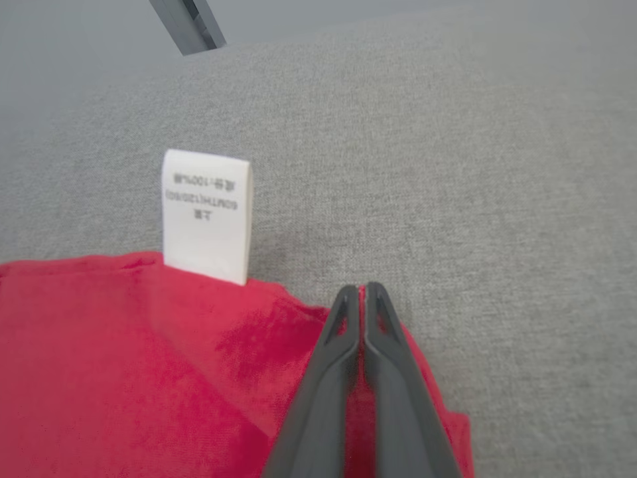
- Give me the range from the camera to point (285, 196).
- ~5.2 in
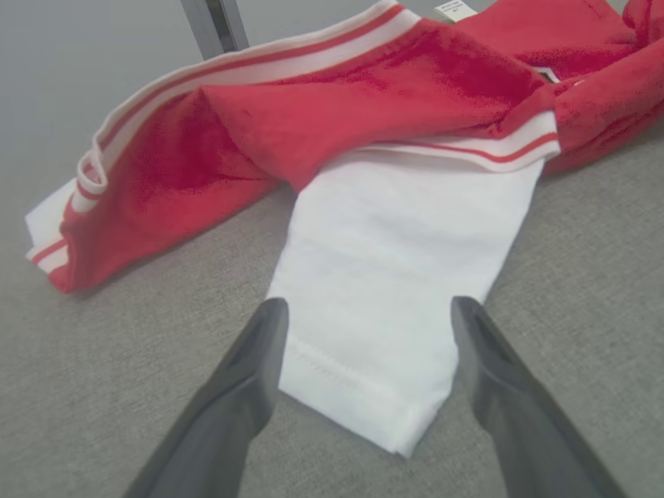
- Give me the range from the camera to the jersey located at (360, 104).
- ~6.6 in
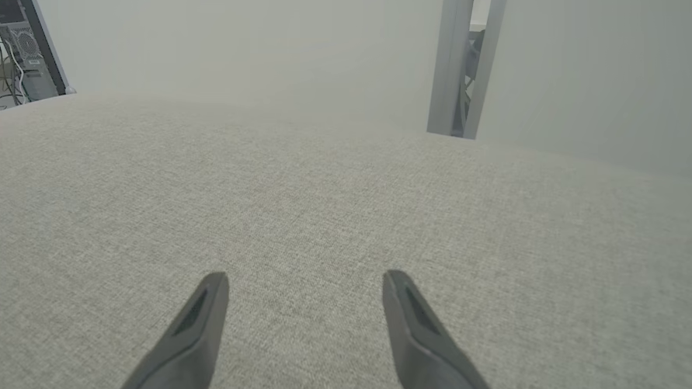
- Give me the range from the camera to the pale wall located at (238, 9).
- ~25.9 in
